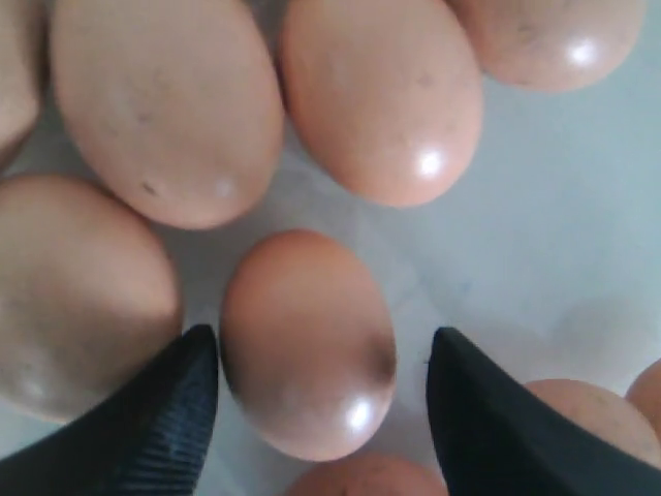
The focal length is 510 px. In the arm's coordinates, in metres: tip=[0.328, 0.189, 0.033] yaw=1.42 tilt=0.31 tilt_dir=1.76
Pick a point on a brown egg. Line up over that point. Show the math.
Brown egg: pixel (308, 351)
Where the gripper would land: (326, 361)
Offset right in the image ≈ -0.008 m
Offset up in the image ≈ 0.010 m
Image right, in the arm's axes = (cos(yaw), sin(yaw)) = (cos(1.42), sin(1.42)) = (0.150, 0.989)
Image up, in the arm's axes = (-sin(yaw), cos(yaw)) = (-0.989, 0.150)
Move = offset right * image right + offset up * image up = -0.008 * (0.150, 0.989) + 0.010 * (-0.989, 0.150) = (-0.011, -0.006) m
Goal = tip + move = (0.328, 0.189) + (-0.011, -0.006) = (0.317, 0.183) m
Distance to move = sqrt((-0.011)^2 + (-0.006)^2) = 0.013 m
Already lined up (within 0.02 m)? 0.013 < 0.02, so yes
